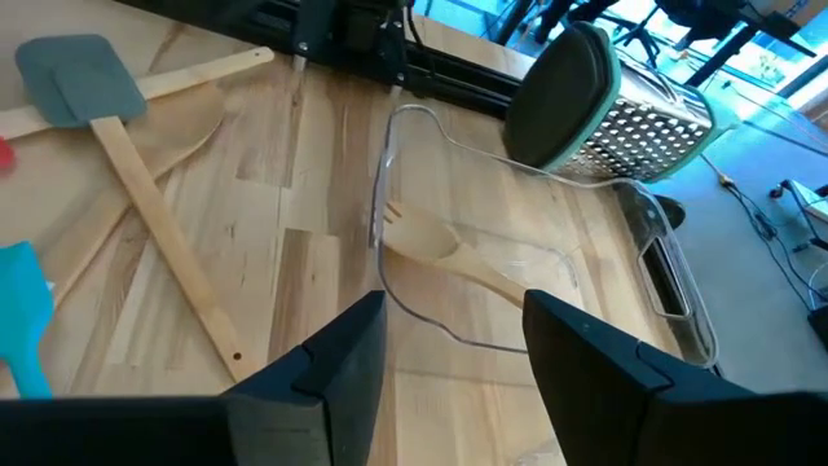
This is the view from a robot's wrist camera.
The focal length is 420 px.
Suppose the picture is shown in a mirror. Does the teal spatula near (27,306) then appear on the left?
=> No.
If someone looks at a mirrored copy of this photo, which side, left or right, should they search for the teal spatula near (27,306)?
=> Right.
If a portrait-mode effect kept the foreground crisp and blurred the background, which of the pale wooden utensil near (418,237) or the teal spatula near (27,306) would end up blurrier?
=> The pale wooden utensil.
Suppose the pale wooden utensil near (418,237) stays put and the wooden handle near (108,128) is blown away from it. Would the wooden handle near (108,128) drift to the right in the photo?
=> No.
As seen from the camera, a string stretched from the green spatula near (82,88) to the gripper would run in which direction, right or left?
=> Right.
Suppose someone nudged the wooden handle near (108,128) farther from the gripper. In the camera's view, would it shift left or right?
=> Left.
